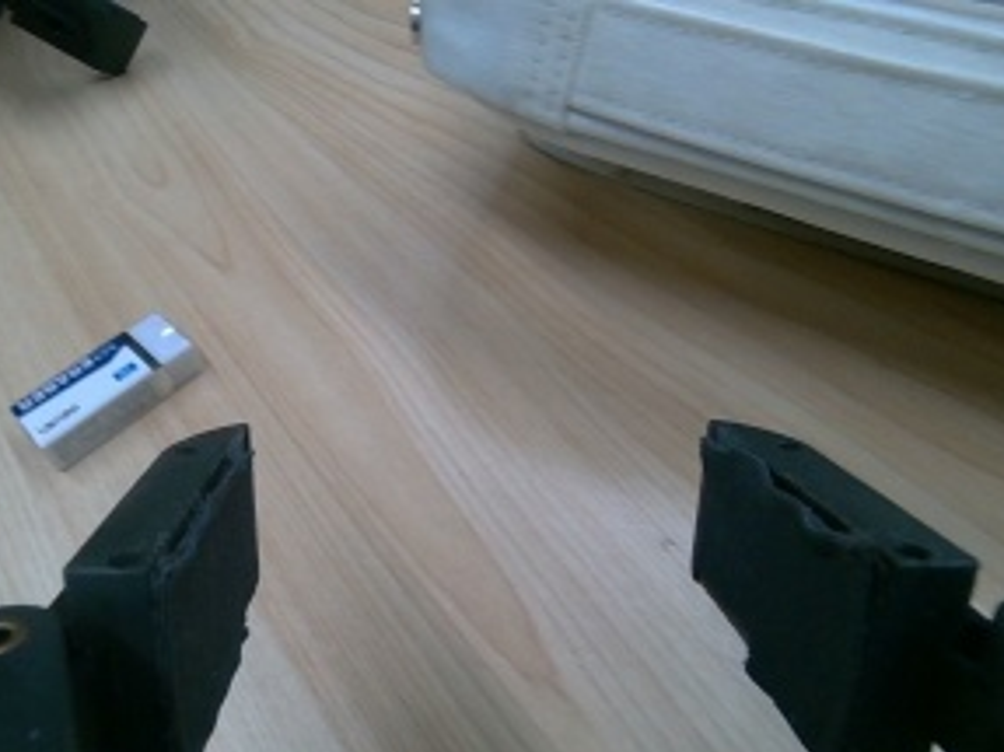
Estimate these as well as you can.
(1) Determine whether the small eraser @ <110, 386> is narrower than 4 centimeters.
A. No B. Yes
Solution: B. Yes
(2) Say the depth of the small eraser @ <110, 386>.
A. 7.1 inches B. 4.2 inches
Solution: A. 7.1 inches
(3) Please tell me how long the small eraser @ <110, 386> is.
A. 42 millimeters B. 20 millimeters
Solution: A. 42 millimeters
